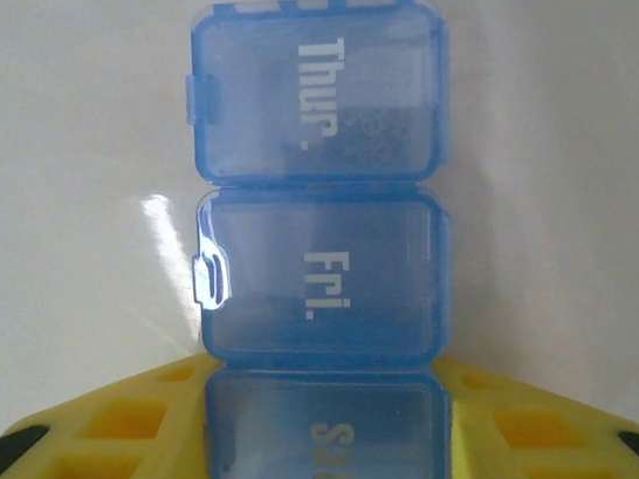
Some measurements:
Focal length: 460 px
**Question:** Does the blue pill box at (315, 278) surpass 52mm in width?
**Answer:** No.

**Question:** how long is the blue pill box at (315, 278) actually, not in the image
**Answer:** 40mm or so.

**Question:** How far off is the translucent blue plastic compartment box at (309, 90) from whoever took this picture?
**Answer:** I'd estimate 69mm.

